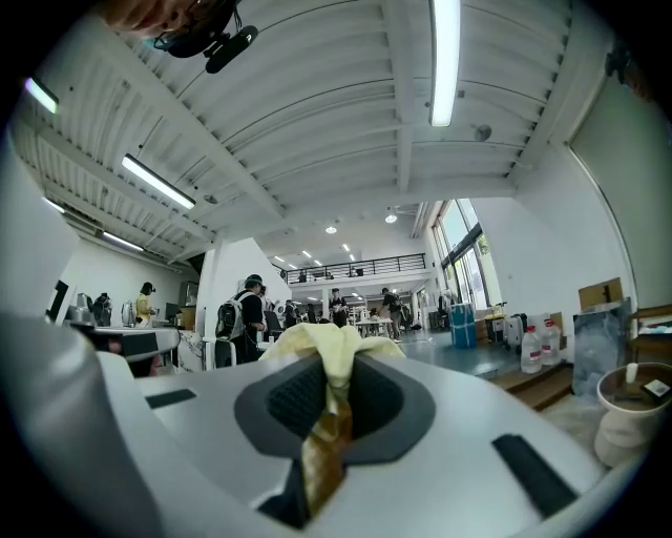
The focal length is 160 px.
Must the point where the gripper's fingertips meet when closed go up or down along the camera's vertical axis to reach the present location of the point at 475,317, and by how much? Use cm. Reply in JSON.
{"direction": "down", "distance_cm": 99.6}

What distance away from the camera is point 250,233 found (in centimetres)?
278.8

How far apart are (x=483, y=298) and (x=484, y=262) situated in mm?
1042

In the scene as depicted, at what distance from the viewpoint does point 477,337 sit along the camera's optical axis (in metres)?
2.632

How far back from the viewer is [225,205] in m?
2.286

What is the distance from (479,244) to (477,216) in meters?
1.000

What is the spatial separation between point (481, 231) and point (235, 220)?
226.10 inches

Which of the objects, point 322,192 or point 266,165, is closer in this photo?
point 266,165

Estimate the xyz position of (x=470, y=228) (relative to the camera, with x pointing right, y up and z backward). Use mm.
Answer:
(3772, 1176, -3752)

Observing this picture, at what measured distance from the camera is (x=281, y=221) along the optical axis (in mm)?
2581

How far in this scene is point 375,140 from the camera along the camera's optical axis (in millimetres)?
1500

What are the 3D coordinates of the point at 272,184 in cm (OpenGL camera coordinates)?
(-98.1, 123.2, -204.5)

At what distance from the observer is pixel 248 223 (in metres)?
2.782

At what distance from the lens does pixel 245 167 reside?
5.524 feet

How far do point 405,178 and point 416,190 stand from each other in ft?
1.099

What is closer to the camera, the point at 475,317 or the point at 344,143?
the point at 344,143

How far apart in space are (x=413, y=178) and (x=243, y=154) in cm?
230.7

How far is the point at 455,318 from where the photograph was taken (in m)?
2.934

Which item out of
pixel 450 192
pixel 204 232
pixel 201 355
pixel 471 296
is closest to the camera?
pixel 450 192

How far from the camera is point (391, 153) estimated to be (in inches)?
65.67

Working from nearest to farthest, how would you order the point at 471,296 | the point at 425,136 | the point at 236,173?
1. the point at 425,136
2. the point at 236,173
3. the point at 471,296

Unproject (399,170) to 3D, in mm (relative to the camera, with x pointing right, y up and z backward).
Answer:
(775, 1286, -1811)

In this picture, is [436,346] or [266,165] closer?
[266,165]

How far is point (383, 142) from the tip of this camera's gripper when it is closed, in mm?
2138

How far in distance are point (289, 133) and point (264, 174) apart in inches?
28.28

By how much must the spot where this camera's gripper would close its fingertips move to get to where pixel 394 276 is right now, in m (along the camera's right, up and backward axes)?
(2.306, -0.271, -6.430)

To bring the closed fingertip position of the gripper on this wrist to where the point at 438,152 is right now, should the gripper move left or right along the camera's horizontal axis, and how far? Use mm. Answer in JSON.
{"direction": "right", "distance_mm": 1265}
